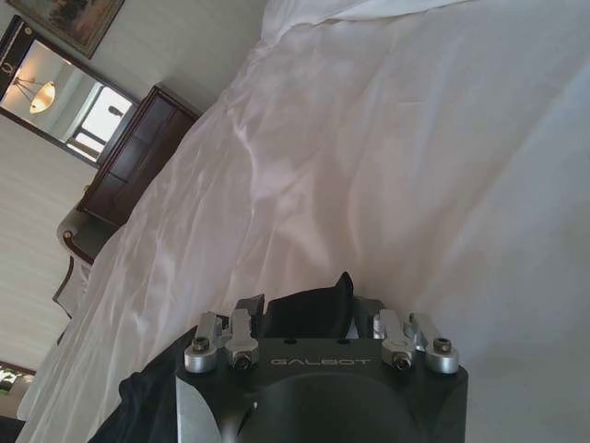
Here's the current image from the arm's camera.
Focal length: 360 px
Between the spot at x=127, y=339 and the spot at x=254, y=20, the more distant from the lens is the spot at x=254, y=20.
Along the camera's viewing axis, the spot at x=490, y=257 is 15 centimetres out.
Between the spot at x=171, y=209 and the spot at x=17, y=230, the one more in the foreground is the spot at x=171, y=209.
From the viewpoint of this photo, the spot at x=63, y=305 is 341 centimetres away.
Seen from the camera, the spot at x=383, y=110 lies at a depth of 27 centimetres.
The distance from the spot at x=63, y=305 to the spot at x=17, y=230 is 80 centimetres.
